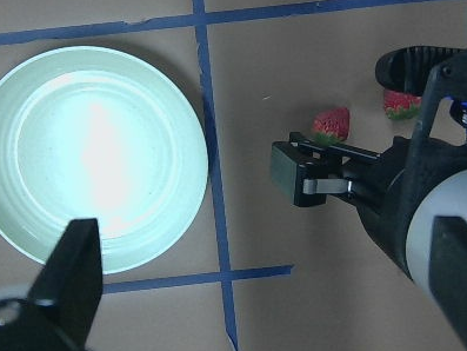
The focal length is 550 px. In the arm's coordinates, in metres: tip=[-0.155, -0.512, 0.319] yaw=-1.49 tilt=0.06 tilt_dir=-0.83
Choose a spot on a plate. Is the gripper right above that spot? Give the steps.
Plate: at (86, 132)
Spot straight below the gripper: (230, 80)
Offset right in the picture ~ -0.124 m
Offset up in the picture ~ -0.041 m
Picture right, in the arm's axes = (cos(yaw), sin(yaw)) = (cos(-1.49), sin(-1.49)) = (0.081, -0.997)
Picture up, in the arm's axes = (-sin(yaw), cos(yaw)) = (0.997, 0.081)
Move = offset right * picture right + offset up * picture up = -0.124 * (0.081, -0.997) + (-0.041) * (0.997, 0.081) = (-0.051, 0.120) m
Goal = tip + move = (-0.155, -0.512) + (-0.051, 0.120) = (-0.206, -0.392) m
Distance to move = sqrt((-0.051)**2 + 0.120**2) = 0.130 m
Lined up (within 0.02 m)? 0.130 >= 0.02, so no
